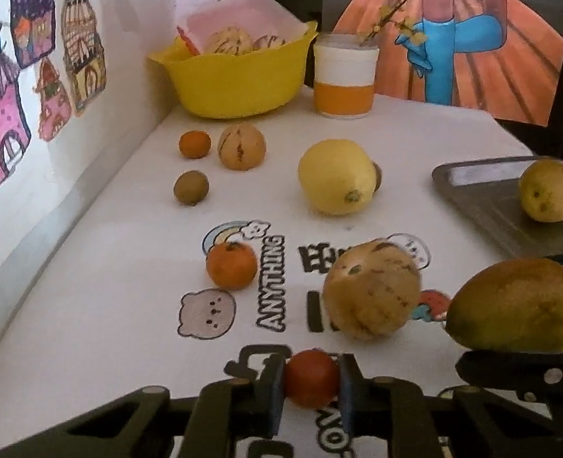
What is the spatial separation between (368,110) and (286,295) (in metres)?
0.347

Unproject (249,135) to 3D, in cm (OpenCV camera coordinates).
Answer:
(-2.9, -8.4, 34.5)

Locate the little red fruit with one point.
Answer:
(310, 377)

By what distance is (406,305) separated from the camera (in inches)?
6.56

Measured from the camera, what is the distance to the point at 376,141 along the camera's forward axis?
0.414 metres

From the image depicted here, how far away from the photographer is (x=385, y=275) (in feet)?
0.548

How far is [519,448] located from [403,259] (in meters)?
0.122

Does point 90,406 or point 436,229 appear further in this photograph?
point 436,229

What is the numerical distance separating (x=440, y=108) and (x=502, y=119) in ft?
1.343

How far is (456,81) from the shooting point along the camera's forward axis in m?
0.773

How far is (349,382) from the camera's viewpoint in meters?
0.109

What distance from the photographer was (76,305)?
21.2 centimetres

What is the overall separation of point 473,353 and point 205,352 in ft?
0.410

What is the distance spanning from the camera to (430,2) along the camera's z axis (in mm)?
679

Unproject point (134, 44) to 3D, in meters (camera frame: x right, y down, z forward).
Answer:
(-0.171, -0.216, 0.393)

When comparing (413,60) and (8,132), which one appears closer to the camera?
(8,132)

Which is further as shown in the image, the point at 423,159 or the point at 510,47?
the point at 510,47

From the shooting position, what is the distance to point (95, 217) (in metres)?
0.297
